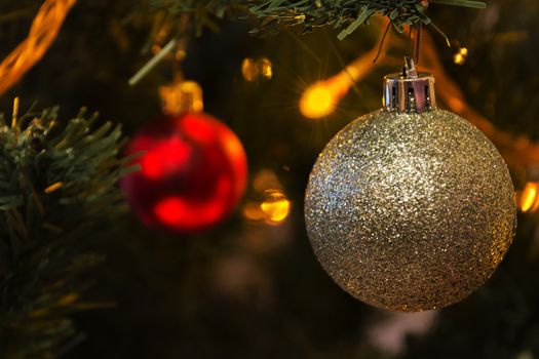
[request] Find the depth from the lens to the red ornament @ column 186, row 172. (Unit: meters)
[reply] About 0.43 meters from the camera.
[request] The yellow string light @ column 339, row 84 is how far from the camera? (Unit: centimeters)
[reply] Its depth is about 41 centimeters.
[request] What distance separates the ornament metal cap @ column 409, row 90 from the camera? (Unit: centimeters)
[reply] That's 32 centimeters.
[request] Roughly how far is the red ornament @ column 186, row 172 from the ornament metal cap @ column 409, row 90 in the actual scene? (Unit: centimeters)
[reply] It's about 13 centimeters.
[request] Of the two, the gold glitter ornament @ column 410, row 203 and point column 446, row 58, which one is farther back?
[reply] Point column 446, row 58 is deeper.
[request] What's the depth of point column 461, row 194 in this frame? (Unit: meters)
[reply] 0.31 meters, roughly.
